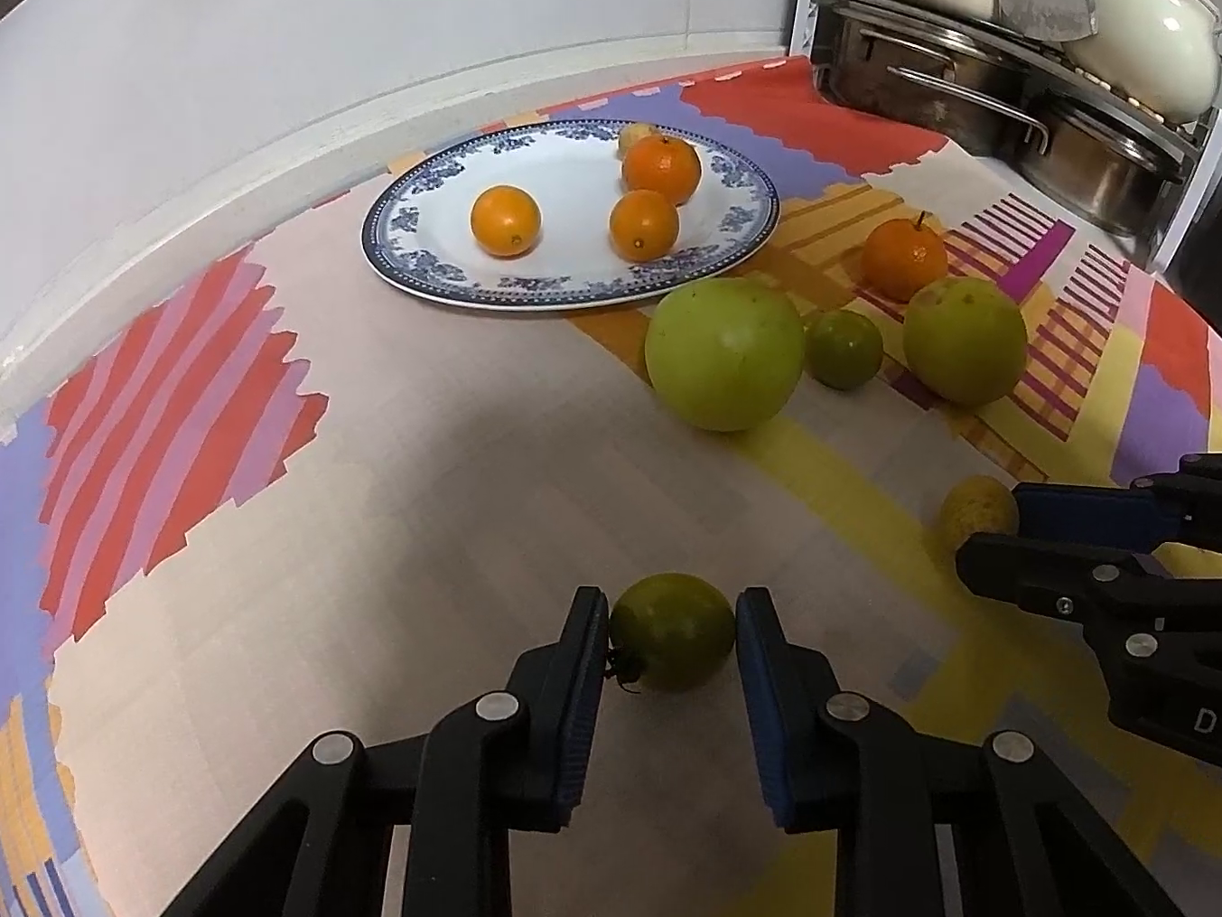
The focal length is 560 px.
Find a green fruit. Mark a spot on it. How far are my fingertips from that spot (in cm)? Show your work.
Where the fingertips would meet: at (670, 608), depth ≈ 13.1 cm
Green fruit: at (724, 340), depth ≈ 15.4 cm
Ahead = object depth − fingertip depth = 15.4 − 13.1 = 2.3 cm
Right of the fingertips ≈ 1.5 cm
Down from the fingertips ≈ -6.9 cm
Distance = √(ahead² + right² + down²) = √(2.3² + 1.5² + (-6.9)²) = 7.4 cm
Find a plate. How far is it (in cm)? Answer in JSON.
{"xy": [418, 242], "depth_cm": 23.7}
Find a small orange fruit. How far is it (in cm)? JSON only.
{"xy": [504, 213], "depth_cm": 22.0}
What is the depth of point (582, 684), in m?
0.085
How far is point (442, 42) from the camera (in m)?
0.260
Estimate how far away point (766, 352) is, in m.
0.157
